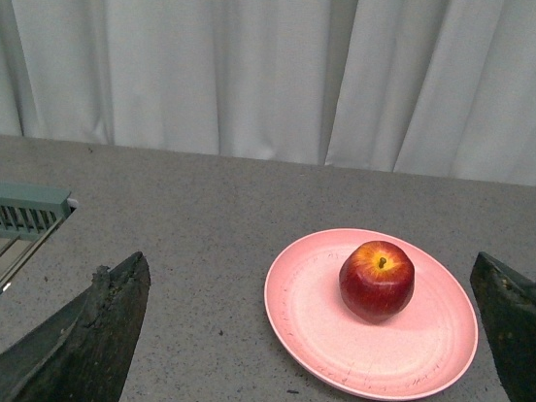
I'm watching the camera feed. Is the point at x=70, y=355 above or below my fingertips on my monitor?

In the image, the point at x=70, y=355 is below the fingertips.

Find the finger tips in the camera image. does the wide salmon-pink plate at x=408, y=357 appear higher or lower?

The wide salmon-pink plate at x=408, y=357 is lower in the camera image.

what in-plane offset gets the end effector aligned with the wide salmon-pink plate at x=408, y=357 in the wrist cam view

The horizontal and vertical correction to target the wide salmon-pink plate is 130 millimeters to the right and 272 millimeters down.

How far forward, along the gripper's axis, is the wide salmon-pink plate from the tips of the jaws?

The axial distance from the jaws to the wide salmon-pink plate is 176 millimeters.

